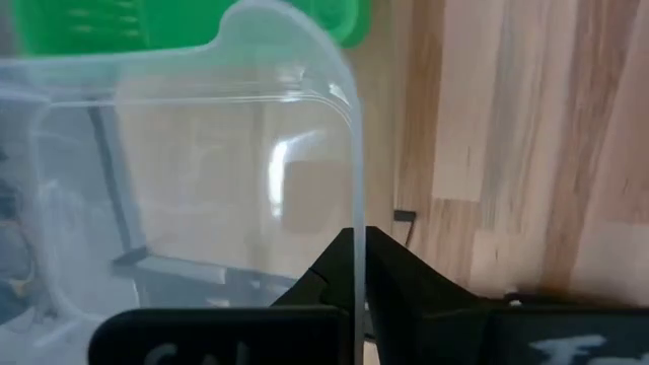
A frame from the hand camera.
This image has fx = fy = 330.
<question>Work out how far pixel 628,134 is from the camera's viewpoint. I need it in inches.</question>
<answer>Depth: 10.2 inches.</answer>
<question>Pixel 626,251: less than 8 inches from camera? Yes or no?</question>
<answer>No.</answer>
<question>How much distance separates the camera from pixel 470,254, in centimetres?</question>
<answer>The camera is 33.2 centimetres from pixel 470,254.</answer>
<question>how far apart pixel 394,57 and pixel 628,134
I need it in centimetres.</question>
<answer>approx 19.8 centimetres</answer>
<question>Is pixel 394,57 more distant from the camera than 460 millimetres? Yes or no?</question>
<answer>No.</answer>
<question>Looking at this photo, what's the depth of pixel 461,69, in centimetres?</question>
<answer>Approximately 28.5 centimetres.</answer>
